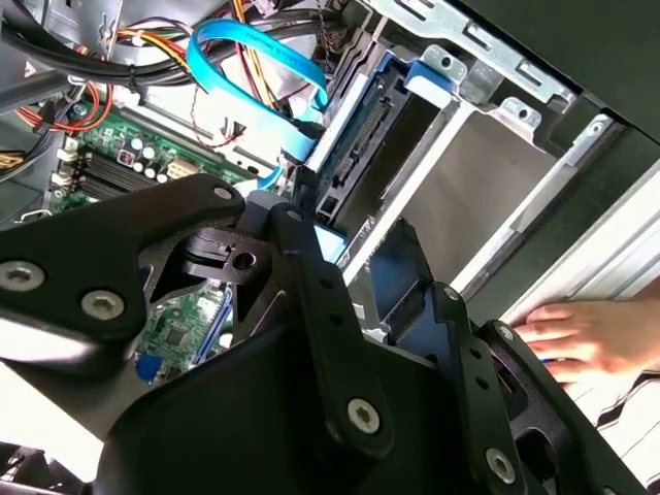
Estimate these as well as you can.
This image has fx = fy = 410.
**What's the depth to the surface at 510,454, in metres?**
0.072 metres

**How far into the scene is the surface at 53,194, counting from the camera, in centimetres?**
31.8 centimetres

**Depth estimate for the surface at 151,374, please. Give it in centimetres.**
41.7 centimetres

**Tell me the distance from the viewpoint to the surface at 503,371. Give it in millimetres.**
111 millimetres

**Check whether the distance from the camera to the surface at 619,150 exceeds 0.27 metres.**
no

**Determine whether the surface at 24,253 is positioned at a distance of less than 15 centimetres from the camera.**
yes

